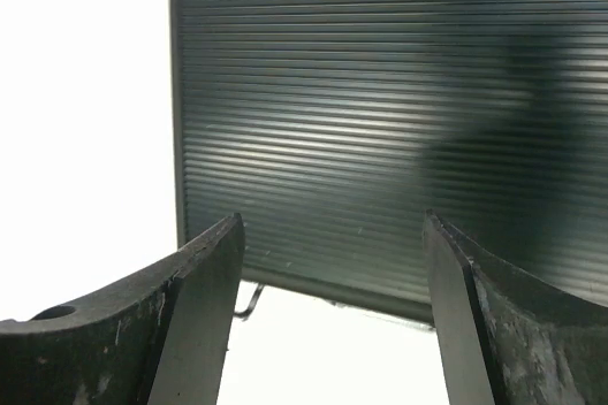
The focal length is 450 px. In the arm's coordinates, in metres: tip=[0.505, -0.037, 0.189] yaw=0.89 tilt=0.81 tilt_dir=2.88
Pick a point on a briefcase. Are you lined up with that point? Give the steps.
Briefcase: pixel (441, 116)
Where the gripper would land, going straight down: (417, 174)
Offset right in the picture ~ 0.012 m
Offset up in the picture ~ 0.031 m
Picture right, in the arm's axes = (cos(yaw), sin(yaw)) = (cos(0.89), sin(0.89)) = (0.629, 0.777)
Picture up, in the arm's axes = (-sin(yaw), cos(yaw)) = (-0.777, 0.629)
Move = offset right * picture right + offset up * picture up = 0.012 * (0.629, 0.777) + 0.031 * (-0.777, 0.629) = (-0.017, 0.029) m
New position = tip + move = (0.505, -0.037) + (-0.017, 0.029) = (0.488, -0.008) m
Length of the move = sqrt((-0.017)**2 + 0.029**2) = 0.034 m
Lined up (within 0.02 m)? 0.034 >= 0.02, so no
